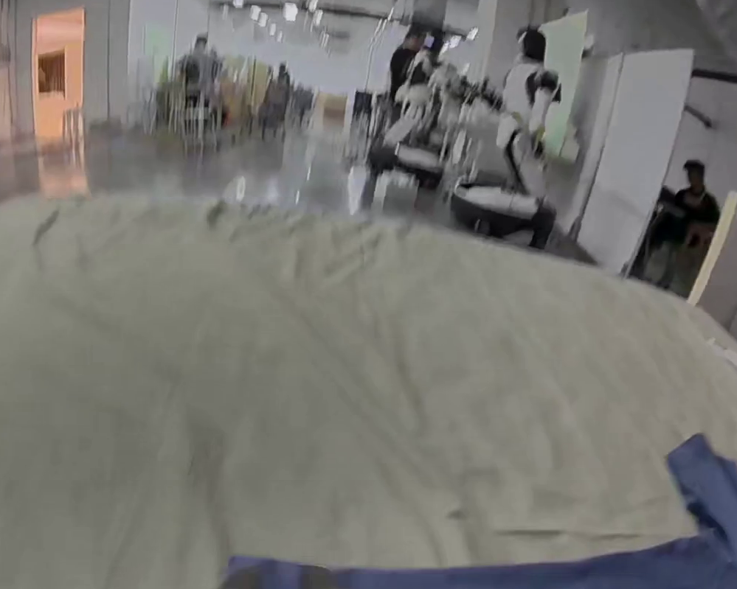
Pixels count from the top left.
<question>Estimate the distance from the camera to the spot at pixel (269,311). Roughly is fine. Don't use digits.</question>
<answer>Eighteen inches</answer>
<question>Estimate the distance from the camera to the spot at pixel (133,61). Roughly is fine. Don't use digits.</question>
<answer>Two hundred eleven inches</answer>
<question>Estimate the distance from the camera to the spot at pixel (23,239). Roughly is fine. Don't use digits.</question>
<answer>Twenty-two inches</answer>
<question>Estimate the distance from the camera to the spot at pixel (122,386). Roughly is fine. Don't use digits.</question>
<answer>Twelve inches</answer>
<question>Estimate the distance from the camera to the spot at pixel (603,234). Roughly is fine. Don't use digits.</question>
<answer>One hundred twenty inches</answer>
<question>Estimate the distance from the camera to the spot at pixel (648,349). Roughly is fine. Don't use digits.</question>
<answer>Twenty-six inches</answer>
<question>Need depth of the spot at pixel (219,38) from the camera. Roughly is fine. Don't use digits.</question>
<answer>Two hundred twenty-six inches</answer>
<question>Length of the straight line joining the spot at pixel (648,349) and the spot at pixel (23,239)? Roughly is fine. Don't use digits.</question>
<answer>Forty-four inches</answer>
